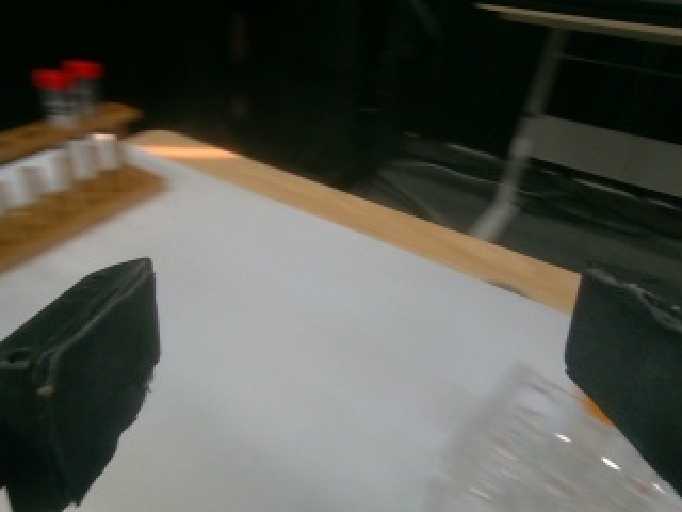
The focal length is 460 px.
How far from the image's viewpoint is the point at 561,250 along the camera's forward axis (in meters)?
1.64

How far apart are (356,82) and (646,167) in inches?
37.51

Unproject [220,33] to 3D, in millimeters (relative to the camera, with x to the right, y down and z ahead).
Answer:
(-395, -727, 1486)

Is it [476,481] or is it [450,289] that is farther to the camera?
[450,289]

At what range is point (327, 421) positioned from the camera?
0.29 meters

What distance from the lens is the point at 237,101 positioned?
1624 mm

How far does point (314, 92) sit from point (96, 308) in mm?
1579

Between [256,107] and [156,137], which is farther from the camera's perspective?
[256,107]

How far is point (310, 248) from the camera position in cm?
43.9

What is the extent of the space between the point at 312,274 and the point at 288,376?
11.4 cm

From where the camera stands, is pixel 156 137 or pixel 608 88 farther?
pixel 608 88

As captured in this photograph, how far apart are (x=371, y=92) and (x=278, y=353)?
1497 mm

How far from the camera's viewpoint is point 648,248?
1693mm

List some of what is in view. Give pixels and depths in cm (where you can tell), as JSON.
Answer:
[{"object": "rack", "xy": [3, 203], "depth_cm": 36.2}, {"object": "clear holder", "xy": [546, 459]}]

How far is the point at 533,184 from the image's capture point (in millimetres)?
2020

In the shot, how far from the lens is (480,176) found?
6.770ft

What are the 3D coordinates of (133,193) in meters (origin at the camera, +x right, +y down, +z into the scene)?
(-0.216, -0.065, 0.467)

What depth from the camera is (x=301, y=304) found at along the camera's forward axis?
37.4 centimetres
